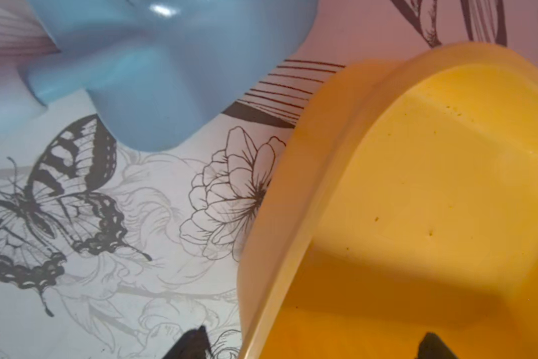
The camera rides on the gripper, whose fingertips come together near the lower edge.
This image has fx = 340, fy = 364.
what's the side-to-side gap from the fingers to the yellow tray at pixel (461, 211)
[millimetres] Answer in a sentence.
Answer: Measured left/right from the fingertips, the yellow tray sits 96 millimeters to the right.
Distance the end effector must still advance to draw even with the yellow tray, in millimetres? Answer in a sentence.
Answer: In the pointing direction, the distance still to close between the jaws and the yellow tray is 120 millimeters.
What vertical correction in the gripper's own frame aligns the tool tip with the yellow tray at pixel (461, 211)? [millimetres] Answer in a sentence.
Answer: The TCP, moving up or down in the tool frame to center on the yellow tray at pixel (461, 211), needs to go 38 millimeters down.
